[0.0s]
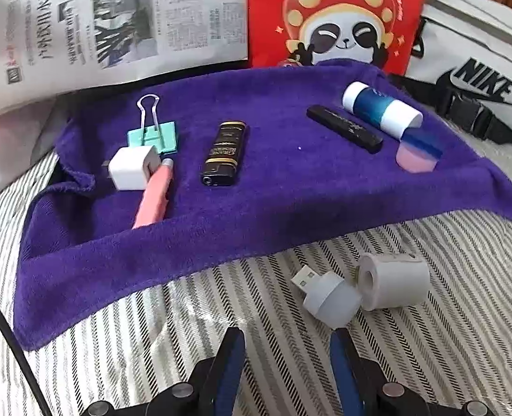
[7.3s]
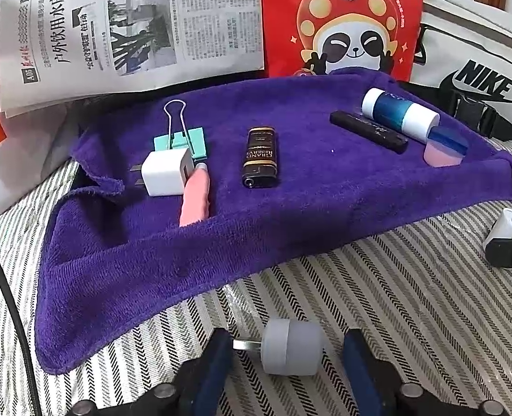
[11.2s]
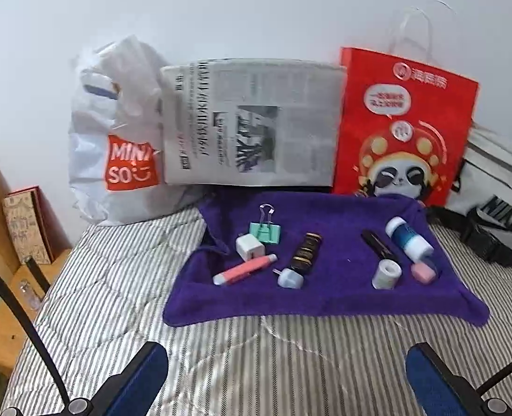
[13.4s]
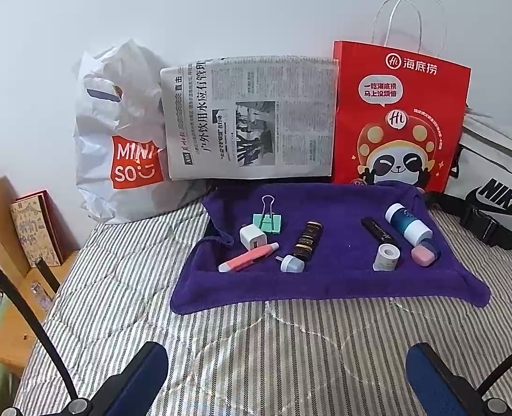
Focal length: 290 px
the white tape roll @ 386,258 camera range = 31.5 cm.
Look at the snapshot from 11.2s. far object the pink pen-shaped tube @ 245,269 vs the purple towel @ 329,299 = The pink pen-shaped tube.
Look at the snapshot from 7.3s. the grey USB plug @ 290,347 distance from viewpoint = 9.6 cm.
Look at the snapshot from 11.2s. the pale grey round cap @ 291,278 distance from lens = 31.5 cm.
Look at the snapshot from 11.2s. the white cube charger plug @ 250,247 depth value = 35.4 cm.
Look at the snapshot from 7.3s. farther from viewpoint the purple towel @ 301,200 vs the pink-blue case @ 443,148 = The pink-blue case.
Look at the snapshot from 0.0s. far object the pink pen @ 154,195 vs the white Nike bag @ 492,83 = The white Nike bag.
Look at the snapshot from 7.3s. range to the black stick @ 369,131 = 23.9 cm.
